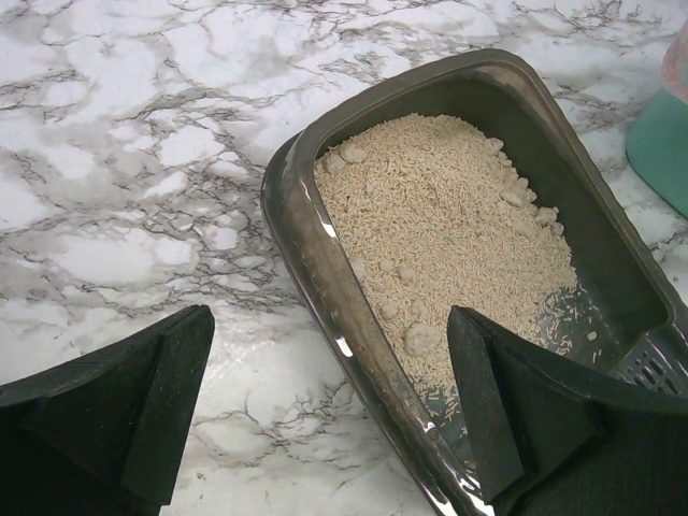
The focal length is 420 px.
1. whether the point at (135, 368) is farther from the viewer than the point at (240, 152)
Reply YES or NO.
NO
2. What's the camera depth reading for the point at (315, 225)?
Roughly 11.0 inches from the viewpoint.
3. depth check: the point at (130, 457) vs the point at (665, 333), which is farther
Looks like the point at (665, 333).
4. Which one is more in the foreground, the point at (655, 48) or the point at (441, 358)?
The point at (441, 358), I think.
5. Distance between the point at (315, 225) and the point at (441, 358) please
Best guess: 6.7 inches.
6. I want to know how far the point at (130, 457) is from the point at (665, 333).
About 14.5 inches, straight-line.
